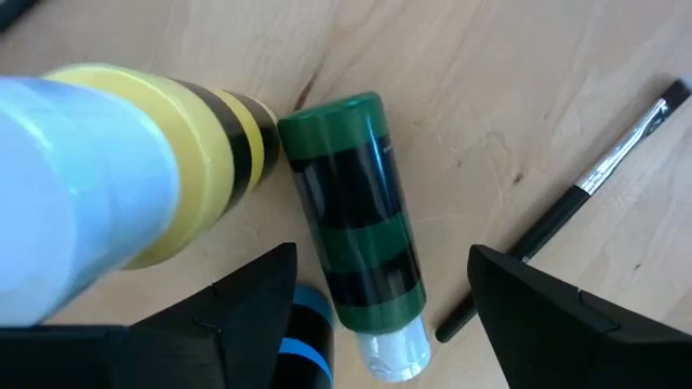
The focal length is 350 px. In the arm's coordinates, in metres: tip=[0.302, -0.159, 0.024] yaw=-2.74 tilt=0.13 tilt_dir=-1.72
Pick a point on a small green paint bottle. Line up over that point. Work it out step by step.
Small green paint bottle: at (351, 216)
Spot straight below the gripper: (381, 259)
Error right in the picture ≈ -0.009 m
Error up in the picture ≈ 0.015 m
Picture right, in the arm's axes = (cos(yaw), sin(yaw)) = (cos(-2.74), sin(-2.74)) = (-0.920, -0.391)
Picture up, in the arm's axes = (-sin(yaw), cos(yaw)) = (0.391, -0.920)
Move = error right × picture right + error up × picture up = -0.009 × (-0.920, -0.391) + 0.015 × (0.391, -0.920) = (0.014, -0.010) m
Target = tip + move = (0.302, -0.159) + (0.014, -0.010) = (0.316, -0.169) m
Distance to move = √(0.014² + (-0.010)²) = 0.017 m
Lined up before moving (within 0.02 m)? 0.017 < 0.02, so yes
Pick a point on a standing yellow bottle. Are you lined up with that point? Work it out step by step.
Standing yellow bottle: at (129, 184)
Spot straight below the gripper: (381, 259)
Error right in the picture ≈ -0.040 m
Error up in the picture ≈ 0.037 m
Picture right, in the arm's axes = (cos(yaw), sin(yaw)) = (cos(-2.74), sin(-2.74)) = (-0.920, -0.391)
Picture up, in the arm's axes = (-sin(yaw), cos(yaw)) = (0.391, -0.920)
Move = error right × picture right + error up × picture up = -0.040 × (-0.920, -0.391) + 0.037 × (0.391, -0.920) = (0.051, -0.018) m
Target = tip + move = (0.302, -0.159) + (0.051, -0.018) = (0.353, -0.177) m
Distance to move = √(0.051² + (-0.018)²) = 0.054 m
Lined up (within 0.02 m)? 0.054 ≥ 0.02, so no
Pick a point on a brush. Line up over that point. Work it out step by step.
Brush: at (562, 216)
Spot straight below the gripper: (381, 259)
Error right in the picture ≈ 0.075 m
Error up in the picture ≈ 0.005 m
Picture right, in the arm's axes = (cos(yaw), sin(yaw)) = (cos(-2.74), sin(-2.74)) = (-0.920, -0.391)
Picture up, in the arm's axes = (-sin(yaw), cos(yaw)) = (0.391, -0.920)
Move = error right × picture right + error up × picture up = 0.075 × (-0.920, -0.391) + 0.005 × (0.391, -0.920) = (-0.067, -0.034) m
Target = tip + move = (0.302, -0.159) + (-0.067, -0.034) = (0.235, -0.193) m
Distance to move = √((-0.067)² + (-0.034)²) = 0.075 m
Lined up before moving (within 0.02 m)? 0.075 ≥ 0.02, so no
